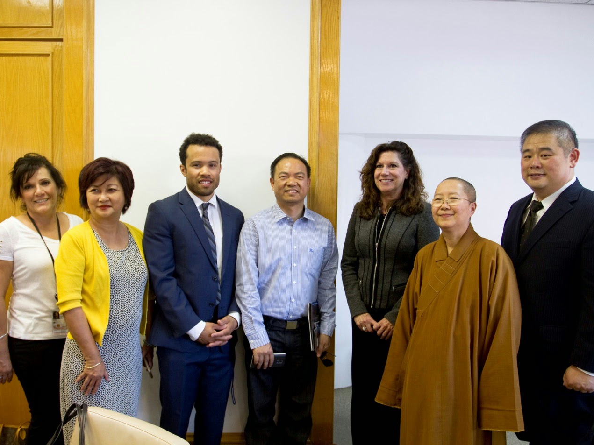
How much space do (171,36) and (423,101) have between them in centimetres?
212

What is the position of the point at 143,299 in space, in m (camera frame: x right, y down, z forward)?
(-0.72, 0.36, 1.94)

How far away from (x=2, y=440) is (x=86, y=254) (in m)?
1.51

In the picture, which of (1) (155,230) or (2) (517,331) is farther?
(1) (155,230)

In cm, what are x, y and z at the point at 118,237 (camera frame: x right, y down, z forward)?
(-77, 6, 179)

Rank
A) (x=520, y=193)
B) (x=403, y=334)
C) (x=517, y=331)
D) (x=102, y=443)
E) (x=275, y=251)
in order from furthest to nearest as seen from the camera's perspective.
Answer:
(x=520, y=193) → (x=275, y=251) → (x=403, y=334) → (x=517, y=331) → (x=102, y=443)

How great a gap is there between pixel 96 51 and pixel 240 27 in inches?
32.6

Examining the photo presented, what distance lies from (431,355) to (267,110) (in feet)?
5.15

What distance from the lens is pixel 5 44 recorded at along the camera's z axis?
237 centimetres

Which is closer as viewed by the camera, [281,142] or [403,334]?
[403,334]

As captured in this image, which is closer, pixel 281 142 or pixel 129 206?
pixel 129 206

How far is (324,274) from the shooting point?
7.24ft

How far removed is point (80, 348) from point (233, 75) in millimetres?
1600

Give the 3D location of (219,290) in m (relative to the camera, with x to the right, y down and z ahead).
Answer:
(-0.39, 0.34, 2.05)

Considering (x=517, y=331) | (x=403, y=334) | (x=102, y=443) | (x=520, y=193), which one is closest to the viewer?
(x=102, y=443)

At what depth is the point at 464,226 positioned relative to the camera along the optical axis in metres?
1.59

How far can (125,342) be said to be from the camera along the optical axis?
5.78 feet

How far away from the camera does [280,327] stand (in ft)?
6.85

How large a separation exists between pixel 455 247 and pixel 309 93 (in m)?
1.26

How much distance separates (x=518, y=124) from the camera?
3.48m

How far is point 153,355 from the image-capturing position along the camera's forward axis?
235 centimetres

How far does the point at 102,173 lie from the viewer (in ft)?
5.57

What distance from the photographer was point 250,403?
6.96 feet
